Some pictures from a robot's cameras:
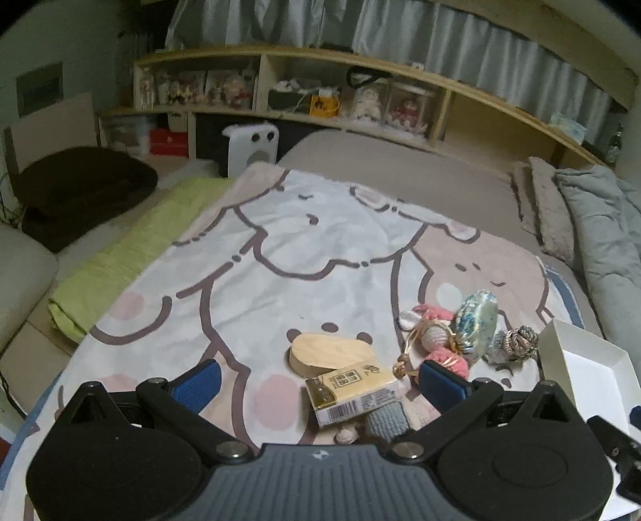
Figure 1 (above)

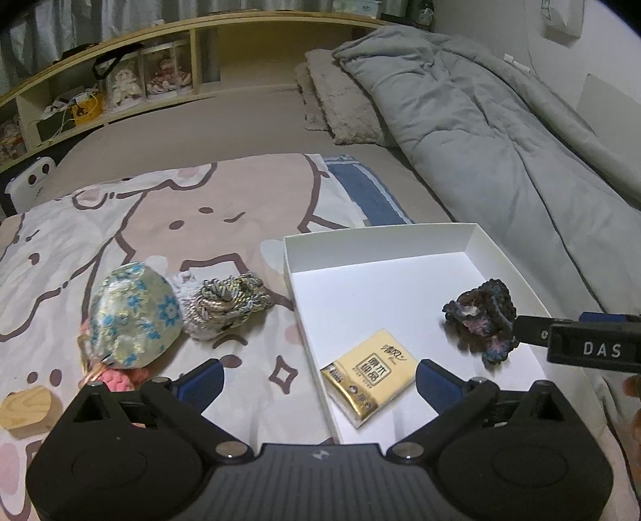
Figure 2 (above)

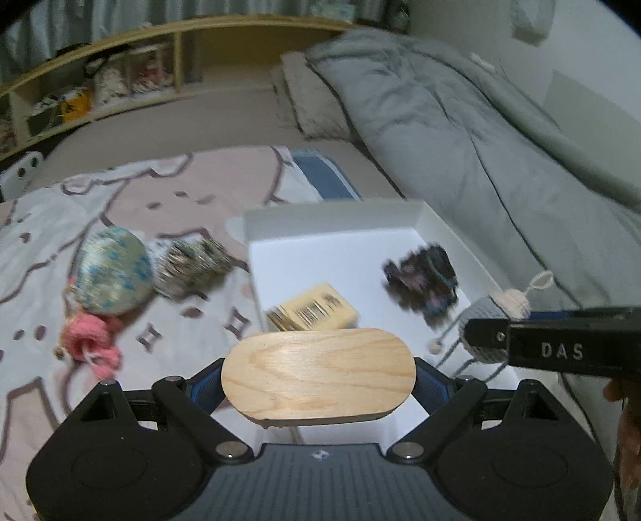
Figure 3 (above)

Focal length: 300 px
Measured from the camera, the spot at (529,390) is 78 mm away.
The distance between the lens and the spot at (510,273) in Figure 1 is 503 mm.
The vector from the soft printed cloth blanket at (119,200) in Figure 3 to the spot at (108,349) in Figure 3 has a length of 302 mm.
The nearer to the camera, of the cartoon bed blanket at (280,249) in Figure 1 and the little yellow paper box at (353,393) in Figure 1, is the little yellow paper box.
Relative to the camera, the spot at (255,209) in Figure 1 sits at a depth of 491 mm.
